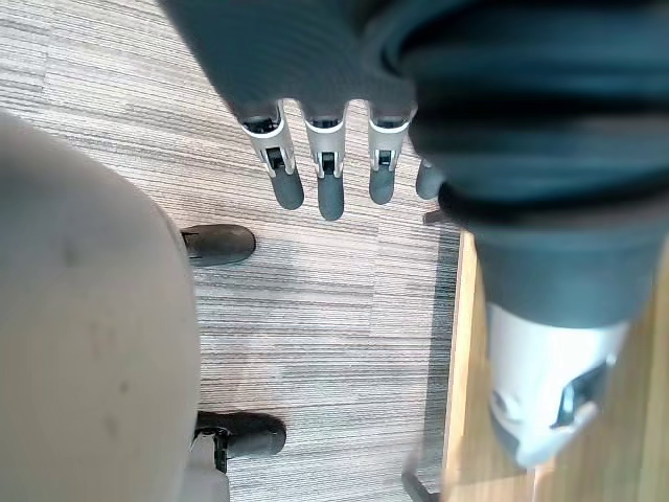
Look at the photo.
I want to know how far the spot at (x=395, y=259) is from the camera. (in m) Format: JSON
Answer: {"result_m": 0.616}
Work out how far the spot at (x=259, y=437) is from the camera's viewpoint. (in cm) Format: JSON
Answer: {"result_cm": 50.5}
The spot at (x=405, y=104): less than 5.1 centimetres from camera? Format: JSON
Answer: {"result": false}
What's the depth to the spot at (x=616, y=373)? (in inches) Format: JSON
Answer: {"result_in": 14.0}
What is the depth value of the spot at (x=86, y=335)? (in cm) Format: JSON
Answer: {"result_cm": 10.8}
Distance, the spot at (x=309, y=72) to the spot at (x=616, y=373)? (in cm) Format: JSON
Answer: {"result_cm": 45.9}
